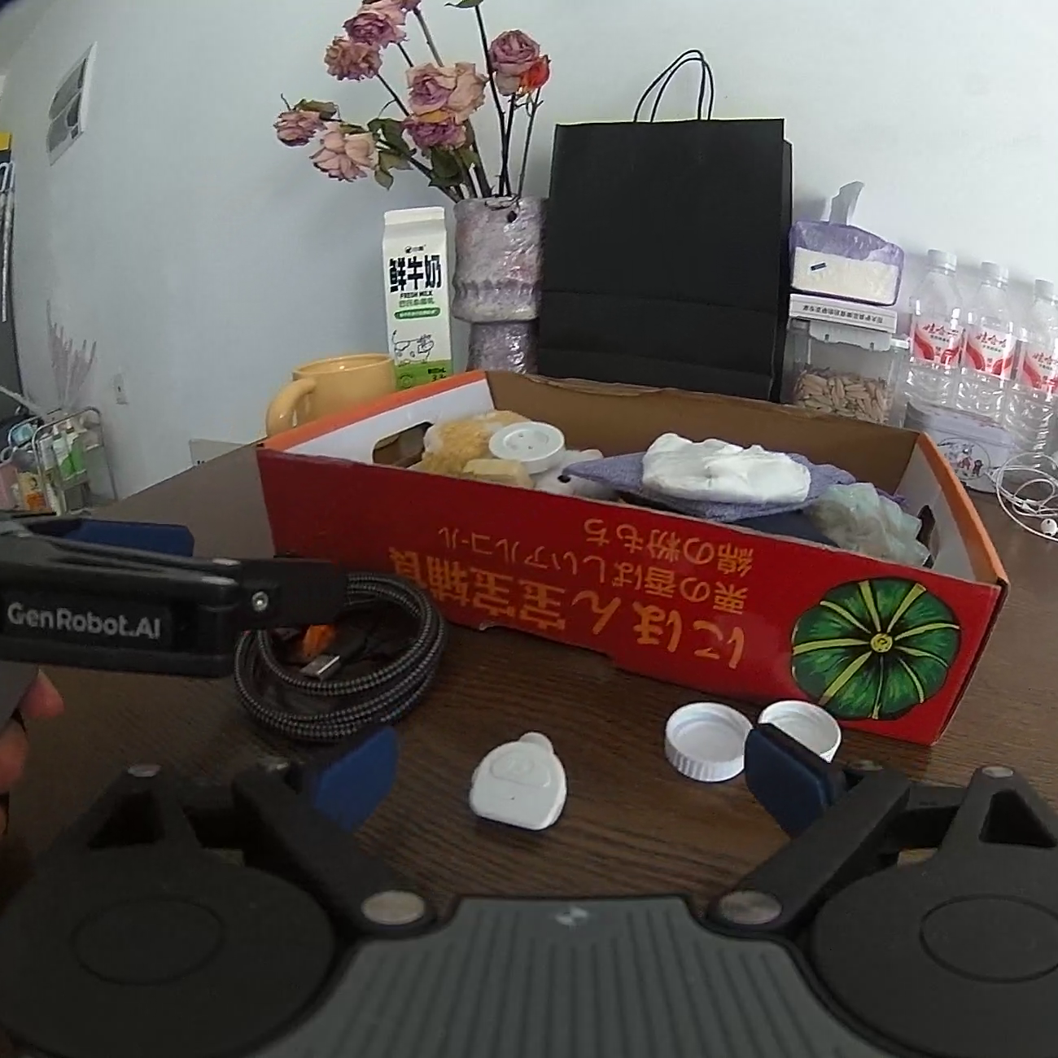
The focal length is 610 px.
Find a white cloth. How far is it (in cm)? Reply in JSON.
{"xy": [719, 472], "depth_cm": 23.2}
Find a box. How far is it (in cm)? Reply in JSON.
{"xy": [728, 611], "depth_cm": 20.4}
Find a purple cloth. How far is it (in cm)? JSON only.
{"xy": [620, 472], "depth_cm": 27.3}
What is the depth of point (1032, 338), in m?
0.456
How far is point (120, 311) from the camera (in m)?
1.116
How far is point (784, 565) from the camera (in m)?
0.187
